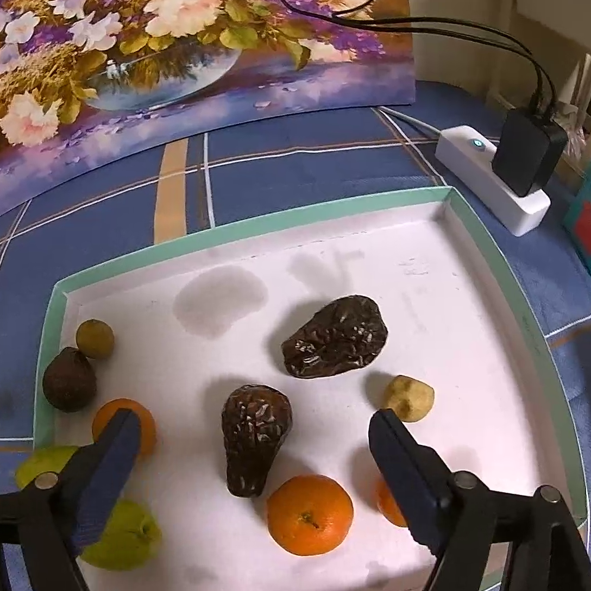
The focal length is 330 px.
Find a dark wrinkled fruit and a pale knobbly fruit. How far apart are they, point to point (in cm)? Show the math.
Dark wrinkled fruit: at (255, 437), depth ~ 14.2 cm
Pale knobbly fruit: at (409, 398), depth ~ 14.2 cm
Difference in the image plane ~ 7.4 cm
Depth difference = 14.2 - 14.2 = 0.0 cm
Distance = sqrt(difference in the image plane**2 + depth difference**2) = sqrt(7.4**2 + 0.0**2) = 7.4 cm
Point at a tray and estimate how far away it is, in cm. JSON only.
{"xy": [255, 222], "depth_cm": 20.0}
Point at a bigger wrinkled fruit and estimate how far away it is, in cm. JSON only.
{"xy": [336, 337], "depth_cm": 15.6}
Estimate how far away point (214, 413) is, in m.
0.18
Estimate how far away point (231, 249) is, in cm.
21.4
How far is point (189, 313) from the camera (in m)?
0.21
